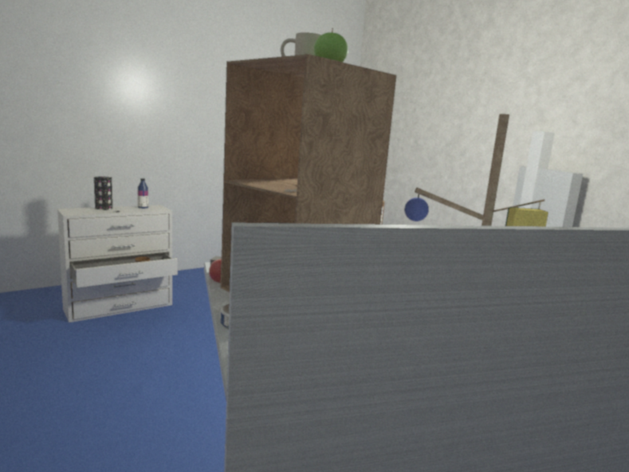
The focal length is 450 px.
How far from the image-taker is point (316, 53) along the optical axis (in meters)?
1.023

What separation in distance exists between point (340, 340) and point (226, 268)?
60.6 centimetres

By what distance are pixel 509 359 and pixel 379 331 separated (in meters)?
0.261

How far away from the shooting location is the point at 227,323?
0.971 meters

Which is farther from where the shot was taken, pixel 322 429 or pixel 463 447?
pixel 463 447

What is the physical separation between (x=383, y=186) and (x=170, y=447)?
1.298 metres

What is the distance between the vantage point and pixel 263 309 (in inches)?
24.79

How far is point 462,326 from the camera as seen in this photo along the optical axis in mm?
733

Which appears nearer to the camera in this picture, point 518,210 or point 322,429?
point 322,429

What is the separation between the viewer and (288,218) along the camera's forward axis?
1.335 metres

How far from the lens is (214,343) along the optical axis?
8.382ft

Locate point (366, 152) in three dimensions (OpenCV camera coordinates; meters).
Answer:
(0.124, -0.200, 1.092)

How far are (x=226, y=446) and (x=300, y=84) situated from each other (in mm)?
941

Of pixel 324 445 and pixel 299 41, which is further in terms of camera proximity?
pixel 299 41

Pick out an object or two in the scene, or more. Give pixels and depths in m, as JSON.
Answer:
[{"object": "ball", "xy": [416, 209], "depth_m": 1.037}]

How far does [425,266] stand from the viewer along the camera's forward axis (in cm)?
68.6

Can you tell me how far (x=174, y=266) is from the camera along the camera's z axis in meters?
2.810

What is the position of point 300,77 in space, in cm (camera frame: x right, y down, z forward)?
(-4.0, -43.6, 125.3)
